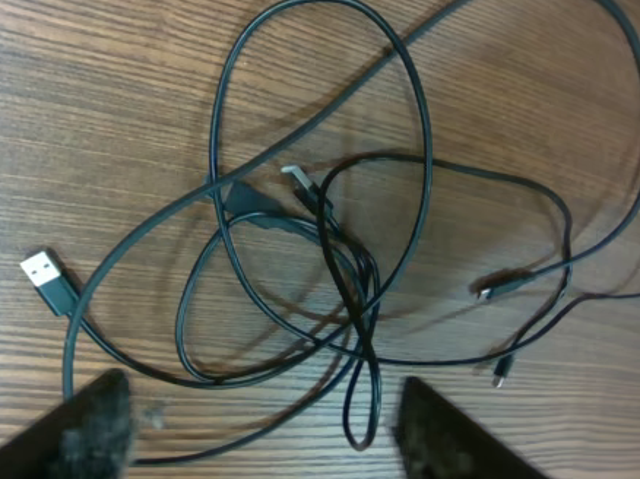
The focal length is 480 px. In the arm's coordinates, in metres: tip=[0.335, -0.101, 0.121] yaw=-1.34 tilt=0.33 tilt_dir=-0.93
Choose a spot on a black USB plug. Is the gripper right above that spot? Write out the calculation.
Black USB plug: at (43, 270)
Spot straight below the gripper: (180, 213)
Offset right in the image ≈ -0.059 m
Offset up in the image ≈ -0.021 m
Image right, in the arm's axes = (cos(yaw), sin(yaw)) = (cos(-1.34), sin(-1.34)) = (0.229, -0.973)
Image up, in the arm's axes = (-sin(yaw), cos(yaw)) = (0.973, 0.229)
Move = offset right × image right + offset up × image up = -0.059 × (0.229, -0.973) + (-0.021) × (0.973, 0.229) = (-0.034, 0.053) m
Goal = tip + move = (0.335, -0.101) + (-0.034, 0.053) = (0.301, -0.048) m
Distance to move = √((-0.034)² + 0.053²) = 0.063 m
Lined up (within 0.02 m)? 0.063 ≥ 0.02, so no
